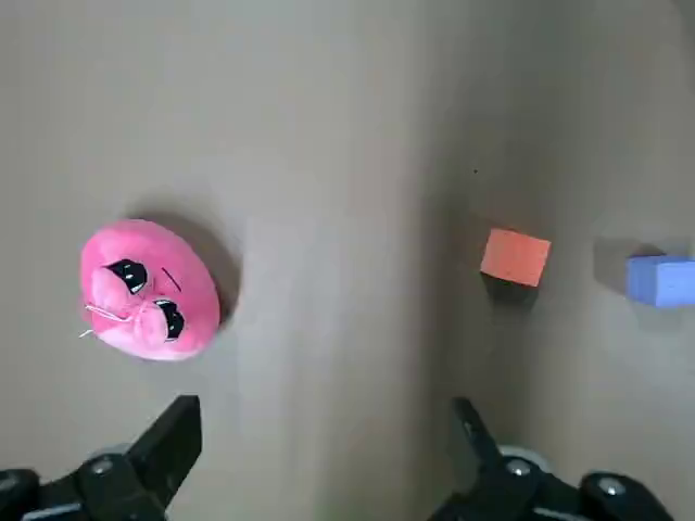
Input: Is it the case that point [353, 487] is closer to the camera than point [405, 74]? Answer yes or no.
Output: no
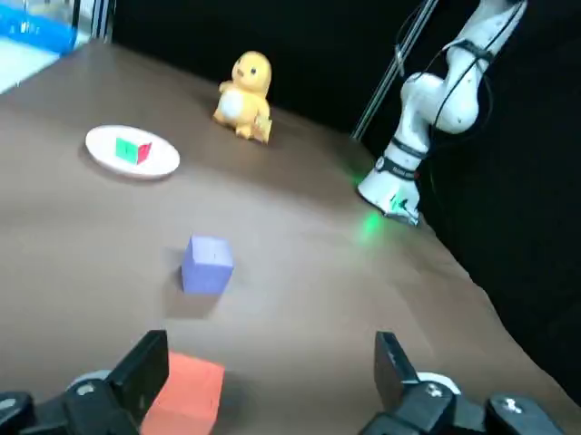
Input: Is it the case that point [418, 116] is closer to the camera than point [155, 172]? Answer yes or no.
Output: no
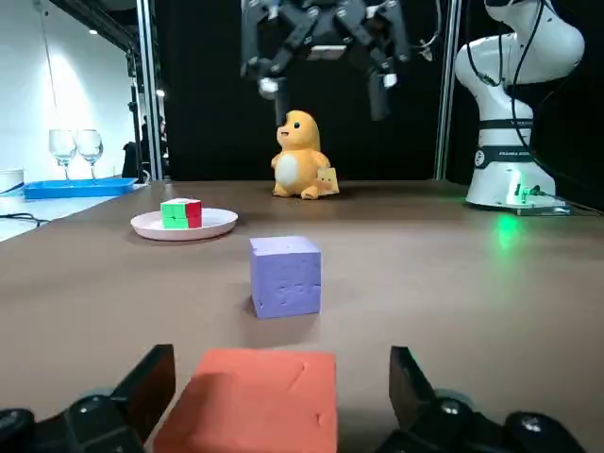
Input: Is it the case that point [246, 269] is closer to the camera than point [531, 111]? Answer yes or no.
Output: yes
